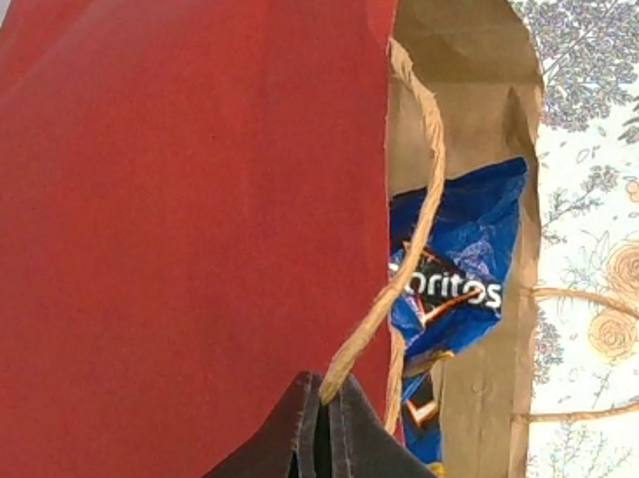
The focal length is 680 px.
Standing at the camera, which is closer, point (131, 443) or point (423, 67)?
point (131, 443)

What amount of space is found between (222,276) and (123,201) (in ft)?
0.174

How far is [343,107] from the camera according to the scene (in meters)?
0.185

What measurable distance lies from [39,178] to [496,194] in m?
0.203

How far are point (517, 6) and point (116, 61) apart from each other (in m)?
0.309

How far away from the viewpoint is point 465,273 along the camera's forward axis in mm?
309

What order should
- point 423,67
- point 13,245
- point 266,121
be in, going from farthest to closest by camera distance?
point 423,67, point 13,245, point 266,121

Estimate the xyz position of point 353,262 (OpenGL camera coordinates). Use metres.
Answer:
(0.009, -0.006, -0.175)

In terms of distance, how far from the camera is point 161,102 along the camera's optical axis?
231 mm

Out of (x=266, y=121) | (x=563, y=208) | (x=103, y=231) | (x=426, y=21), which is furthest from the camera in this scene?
(x=563, y=208)

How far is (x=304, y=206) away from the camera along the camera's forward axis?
0.189 meters

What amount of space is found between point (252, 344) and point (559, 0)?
37.1 centimetres

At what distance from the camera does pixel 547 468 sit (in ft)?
1.194

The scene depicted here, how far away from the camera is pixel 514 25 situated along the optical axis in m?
0.307

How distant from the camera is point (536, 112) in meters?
0.359

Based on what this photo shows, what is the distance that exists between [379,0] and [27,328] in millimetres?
173

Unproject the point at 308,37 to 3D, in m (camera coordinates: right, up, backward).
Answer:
(-0.003, 0.057, -0.198)

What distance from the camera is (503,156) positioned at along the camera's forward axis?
0.363m

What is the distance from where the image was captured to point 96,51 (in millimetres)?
262

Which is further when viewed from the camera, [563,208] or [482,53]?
[563,208]

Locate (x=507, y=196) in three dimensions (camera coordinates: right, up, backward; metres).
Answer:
(0.090, 0.020, -0.327)

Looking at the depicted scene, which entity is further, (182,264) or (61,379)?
(61,379)

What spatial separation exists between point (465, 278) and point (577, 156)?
163 millimetres
